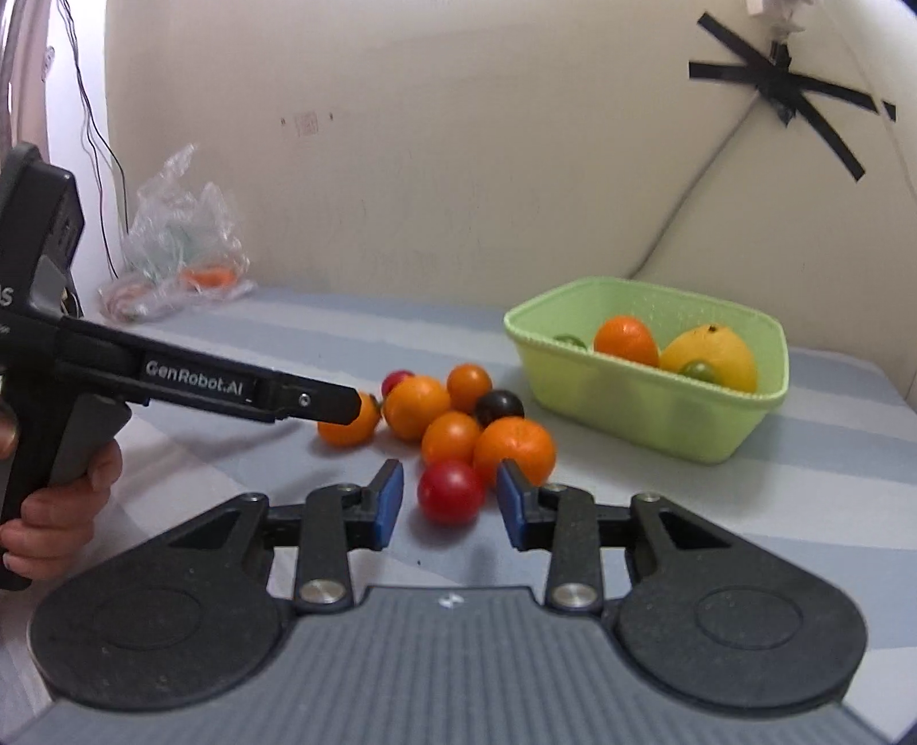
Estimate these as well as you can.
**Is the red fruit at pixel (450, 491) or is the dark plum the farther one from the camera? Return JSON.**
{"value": "dark plum"}

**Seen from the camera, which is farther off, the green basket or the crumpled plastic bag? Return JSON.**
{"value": "crumpled plastic bag"}

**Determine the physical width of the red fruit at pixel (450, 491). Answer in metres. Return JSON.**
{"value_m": 0.030}

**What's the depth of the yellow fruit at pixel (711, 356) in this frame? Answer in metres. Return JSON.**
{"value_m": 0.194}

